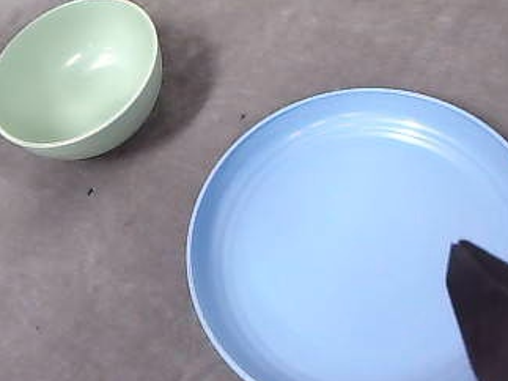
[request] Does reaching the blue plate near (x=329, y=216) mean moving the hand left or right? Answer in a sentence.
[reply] The blue plate near (x=329, y=216) lies to the gripper's right.
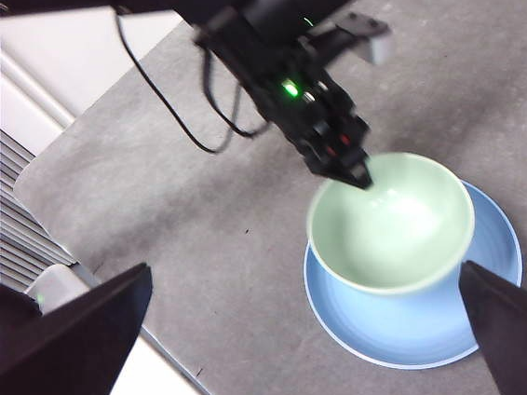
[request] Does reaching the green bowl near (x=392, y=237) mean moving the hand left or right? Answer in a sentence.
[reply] The green bowl near (x=392, y=237) lies to the gripper's right.
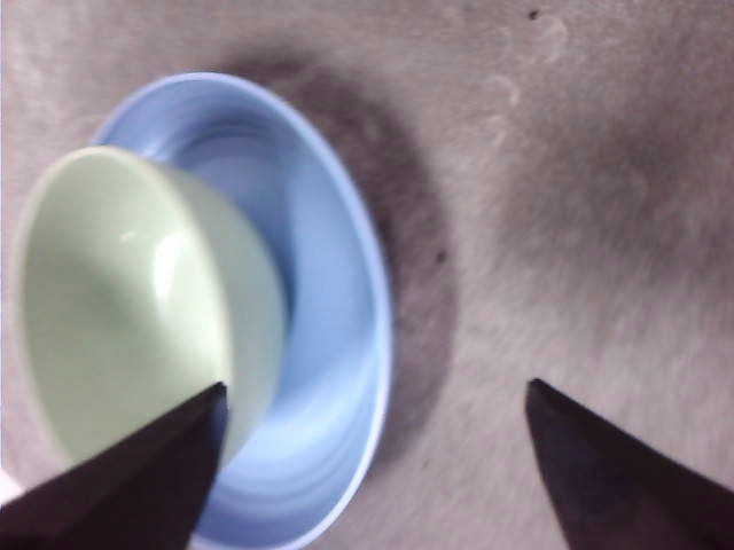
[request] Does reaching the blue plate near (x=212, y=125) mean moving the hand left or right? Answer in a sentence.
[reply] The blue plate near (x=212, y=125) lies to the gripper's left.
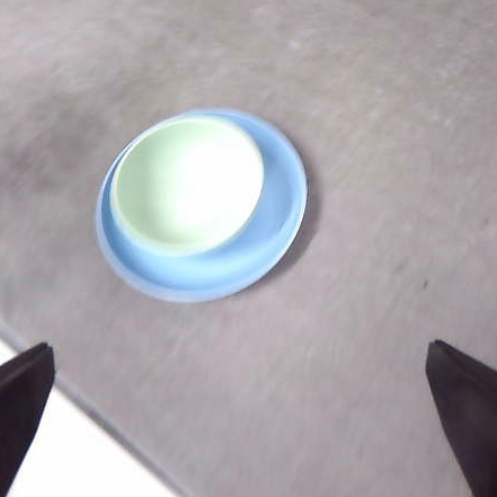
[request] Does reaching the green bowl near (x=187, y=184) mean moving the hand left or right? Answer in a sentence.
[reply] The green bowl near (x=187, y=184) lies to the gripper's left.
